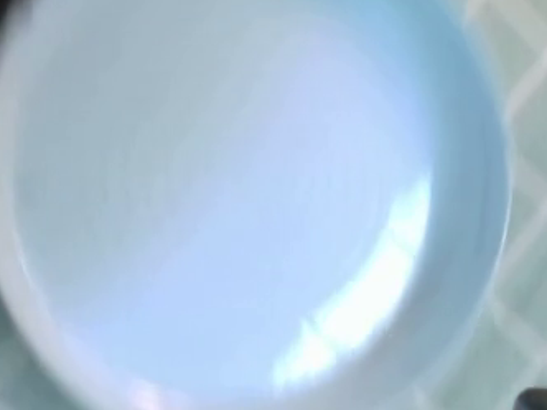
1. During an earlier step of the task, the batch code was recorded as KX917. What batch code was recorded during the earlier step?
The recorded batch code was KX917.
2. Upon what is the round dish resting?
On a green surface with pale crossing lines
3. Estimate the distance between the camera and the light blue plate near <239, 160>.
0.356 meters
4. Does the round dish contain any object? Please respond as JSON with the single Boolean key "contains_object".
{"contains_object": false}
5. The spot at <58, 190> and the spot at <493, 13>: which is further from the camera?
the spot at <493, 13>
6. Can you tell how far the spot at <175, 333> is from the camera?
0.344 meters
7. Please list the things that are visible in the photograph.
A round, glossy dish, a patterned surface and small dark shapes at the corners of the image are visible.
